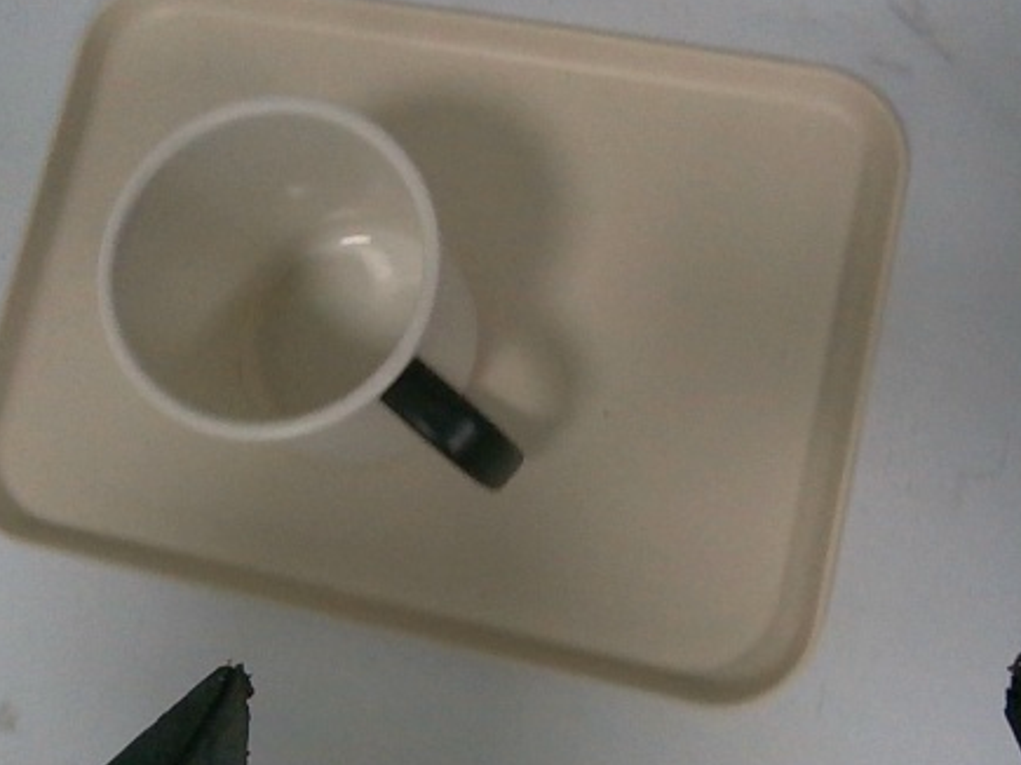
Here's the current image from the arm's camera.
Identify the smaller object in real life: the handle or the mug.
Answer: the handle
Considering only horizontal position, should the mug be moved right or left to be centred in the frame?
Answer: right
How must the handle at pixel x=418, y=393 translate in the camera frame (left/right, up/down, forward/back) to arrive where the mug at pixel x=278, y=296 is? Report lengths in inches.
Answer: left by 2.4 inches / up by 1.6 inches / forward by 3.4 inches
